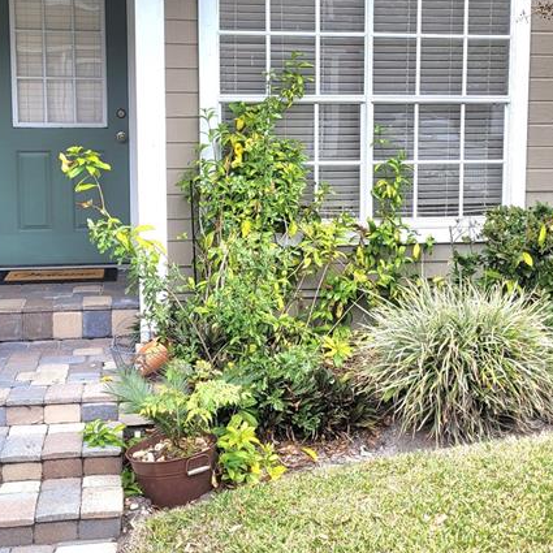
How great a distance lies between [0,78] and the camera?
533 cm

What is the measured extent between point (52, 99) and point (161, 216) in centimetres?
157

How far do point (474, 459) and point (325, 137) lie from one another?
2284 mm

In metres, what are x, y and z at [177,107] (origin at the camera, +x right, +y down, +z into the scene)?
(-0.60, -1.03, 4.70)

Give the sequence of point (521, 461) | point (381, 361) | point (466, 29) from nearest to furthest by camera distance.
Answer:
point (521, 461)
point (381, 361)
point (466, 29)

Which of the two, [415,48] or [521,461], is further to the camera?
[415,48]

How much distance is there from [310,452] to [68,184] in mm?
2775

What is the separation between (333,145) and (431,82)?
0.76 m

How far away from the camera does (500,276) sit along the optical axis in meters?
4.63

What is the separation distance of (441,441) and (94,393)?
1732mm

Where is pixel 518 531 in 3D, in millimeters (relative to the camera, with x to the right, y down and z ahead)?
(877, 916, 2877)

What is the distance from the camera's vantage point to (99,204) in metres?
5.53

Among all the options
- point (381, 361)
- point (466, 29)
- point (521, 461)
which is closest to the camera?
point (521, 461)

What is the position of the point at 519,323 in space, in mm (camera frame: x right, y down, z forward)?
(1284, 244, 4090)

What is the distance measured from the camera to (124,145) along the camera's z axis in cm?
552

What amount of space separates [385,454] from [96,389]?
4.79 feet

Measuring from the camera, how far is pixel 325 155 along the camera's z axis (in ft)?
16.2

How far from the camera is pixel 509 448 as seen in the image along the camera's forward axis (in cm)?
363

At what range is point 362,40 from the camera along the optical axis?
4818 mm

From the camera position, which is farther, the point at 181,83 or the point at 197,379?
the point at 181,83

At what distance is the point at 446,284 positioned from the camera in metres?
4.79

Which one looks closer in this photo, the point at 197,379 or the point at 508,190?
the point at 197,379

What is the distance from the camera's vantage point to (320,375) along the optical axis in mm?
3998
